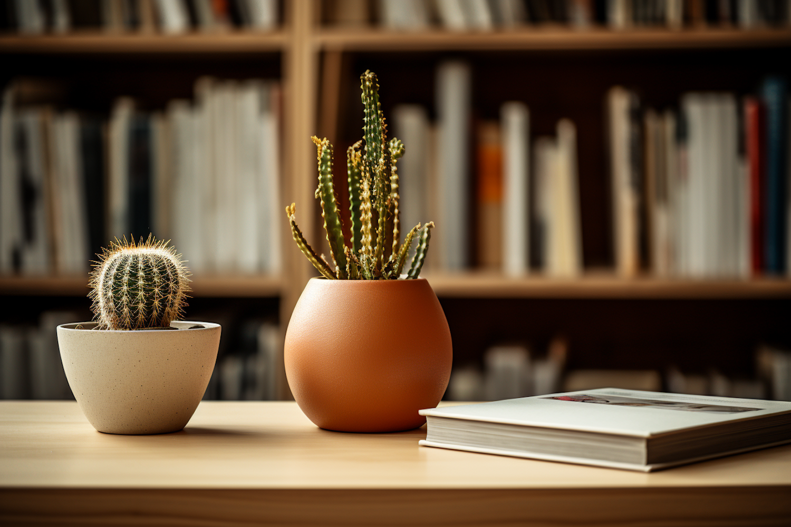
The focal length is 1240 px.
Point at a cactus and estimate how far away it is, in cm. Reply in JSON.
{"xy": [363, 204], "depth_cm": 106.0}
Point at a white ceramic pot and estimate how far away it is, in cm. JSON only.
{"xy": [138, 374], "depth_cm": 100.2}
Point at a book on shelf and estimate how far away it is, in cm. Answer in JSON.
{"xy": [453, 160], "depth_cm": 177.9}
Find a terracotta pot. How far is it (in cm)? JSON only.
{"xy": [367, 354], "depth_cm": 100.7}
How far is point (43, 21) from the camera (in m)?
1.837
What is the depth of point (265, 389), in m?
1.812
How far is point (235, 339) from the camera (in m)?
1.860
